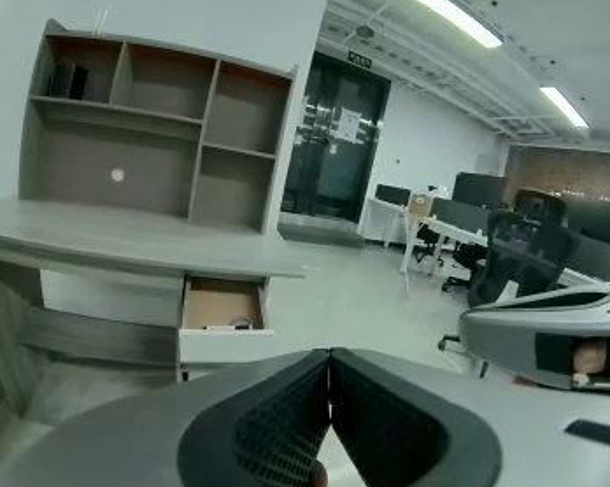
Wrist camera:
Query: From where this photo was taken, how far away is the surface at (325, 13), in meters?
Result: 2.244m
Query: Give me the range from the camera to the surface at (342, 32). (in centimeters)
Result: 265.1cm
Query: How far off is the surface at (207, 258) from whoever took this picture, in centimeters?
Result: 61.4cm
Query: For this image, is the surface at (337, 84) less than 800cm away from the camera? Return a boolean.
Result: true
